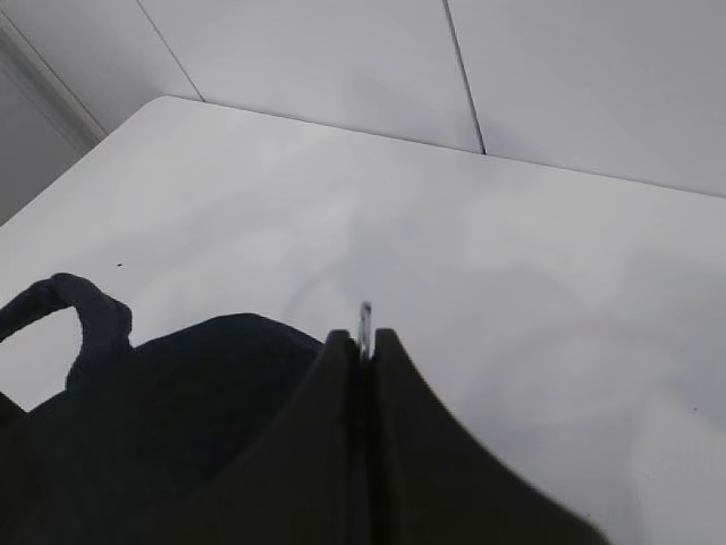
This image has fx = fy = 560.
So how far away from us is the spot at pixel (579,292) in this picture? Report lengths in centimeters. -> 34.3
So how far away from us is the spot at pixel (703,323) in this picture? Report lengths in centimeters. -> 30.3
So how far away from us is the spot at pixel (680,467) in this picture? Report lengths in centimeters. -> 26.3
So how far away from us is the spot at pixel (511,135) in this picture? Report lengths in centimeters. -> 42.0
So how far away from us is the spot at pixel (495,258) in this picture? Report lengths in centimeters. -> 38.3
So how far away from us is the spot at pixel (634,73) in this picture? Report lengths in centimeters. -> 32.2
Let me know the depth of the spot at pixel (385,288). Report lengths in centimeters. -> 39.9
